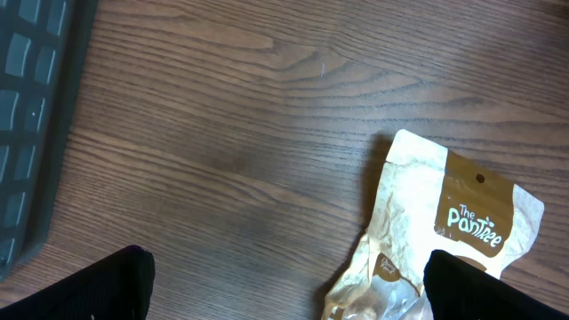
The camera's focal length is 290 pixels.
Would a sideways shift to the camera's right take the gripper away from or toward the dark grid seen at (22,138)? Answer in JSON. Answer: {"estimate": "away from"}
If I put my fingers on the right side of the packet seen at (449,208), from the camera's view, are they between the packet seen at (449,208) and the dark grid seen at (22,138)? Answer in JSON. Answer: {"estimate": "no"}
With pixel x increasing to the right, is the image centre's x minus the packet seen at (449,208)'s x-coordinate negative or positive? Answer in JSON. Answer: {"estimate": "negative"}
